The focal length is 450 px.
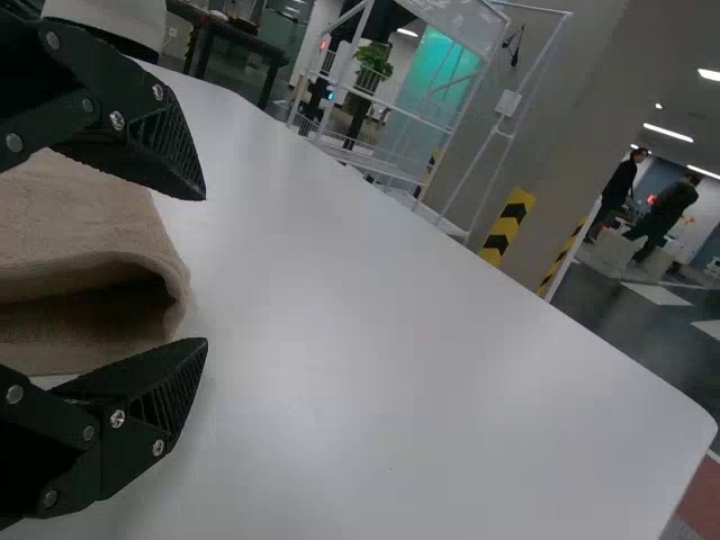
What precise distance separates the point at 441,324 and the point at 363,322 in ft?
0.28

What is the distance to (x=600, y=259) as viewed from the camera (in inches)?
258.53

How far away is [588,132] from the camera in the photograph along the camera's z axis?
2.28 m

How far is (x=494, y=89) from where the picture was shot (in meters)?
2.40

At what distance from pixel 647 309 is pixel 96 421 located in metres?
6.09

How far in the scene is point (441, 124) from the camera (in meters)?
2.58

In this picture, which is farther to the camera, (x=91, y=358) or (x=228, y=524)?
(x=91, y=358)

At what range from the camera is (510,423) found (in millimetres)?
296

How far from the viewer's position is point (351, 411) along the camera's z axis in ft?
0.80

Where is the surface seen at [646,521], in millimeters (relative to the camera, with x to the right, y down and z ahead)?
(166, 151, 260)

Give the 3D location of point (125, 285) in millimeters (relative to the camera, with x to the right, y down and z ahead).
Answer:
(-130, 10, 239)

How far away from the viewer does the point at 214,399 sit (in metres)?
0.21

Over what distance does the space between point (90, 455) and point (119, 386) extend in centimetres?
2.4

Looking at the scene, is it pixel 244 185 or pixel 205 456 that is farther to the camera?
pixel 244 185

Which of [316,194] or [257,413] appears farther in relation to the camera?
[316,194]

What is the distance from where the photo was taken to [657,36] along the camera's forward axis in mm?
2164

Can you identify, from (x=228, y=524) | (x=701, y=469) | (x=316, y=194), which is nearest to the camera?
(x=228, y=524)

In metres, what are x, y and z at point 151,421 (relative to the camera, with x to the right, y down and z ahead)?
(-0.064, 0.046, 0.132)

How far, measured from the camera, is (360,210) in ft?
2.01

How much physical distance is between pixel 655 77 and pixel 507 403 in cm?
274.2

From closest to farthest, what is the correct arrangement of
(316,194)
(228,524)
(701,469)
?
(228,524) → (316,194) → (701,469)

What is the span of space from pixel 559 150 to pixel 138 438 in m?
2.42

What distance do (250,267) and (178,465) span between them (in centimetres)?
19.3
